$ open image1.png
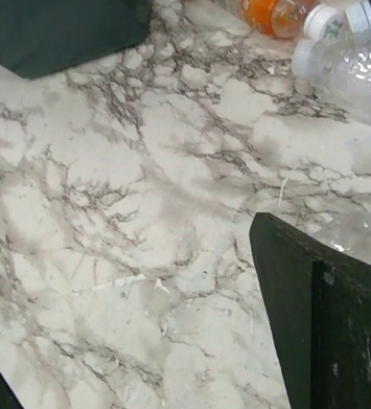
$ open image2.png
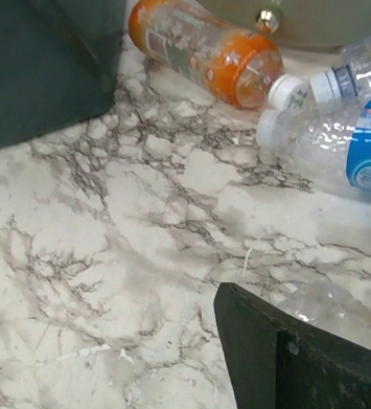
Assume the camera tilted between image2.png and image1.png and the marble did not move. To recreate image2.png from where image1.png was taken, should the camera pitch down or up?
up
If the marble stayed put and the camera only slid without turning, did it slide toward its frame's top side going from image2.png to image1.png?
no
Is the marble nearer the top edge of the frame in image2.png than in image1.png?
no
